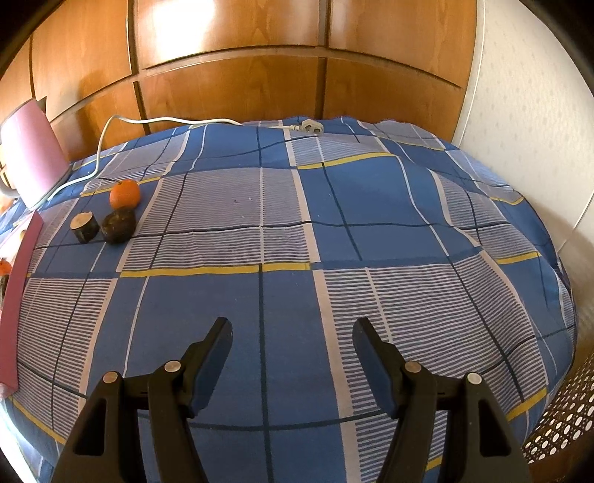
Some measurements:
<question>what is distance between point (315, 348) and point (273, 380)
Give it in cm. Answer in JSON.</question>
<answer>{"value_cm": 3.1}</answer>
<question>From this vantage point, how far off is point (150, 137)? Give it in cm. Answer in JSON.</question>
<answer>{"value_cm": 34.2}</answer>
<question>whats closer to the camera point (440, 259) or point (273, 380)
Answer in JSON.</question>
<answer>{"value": "point (273, 380)"}</answer>
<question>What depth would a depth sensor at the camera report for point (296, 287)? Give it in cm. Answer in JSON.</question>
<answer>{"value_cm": 15.3}</answer>
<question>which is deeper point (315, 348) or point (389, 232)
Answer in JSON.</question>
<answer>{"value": "point (389, 232)"}</answer>
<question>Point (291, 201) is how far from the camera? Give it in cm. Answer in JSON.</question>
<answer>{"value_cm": 21.6}</answer>
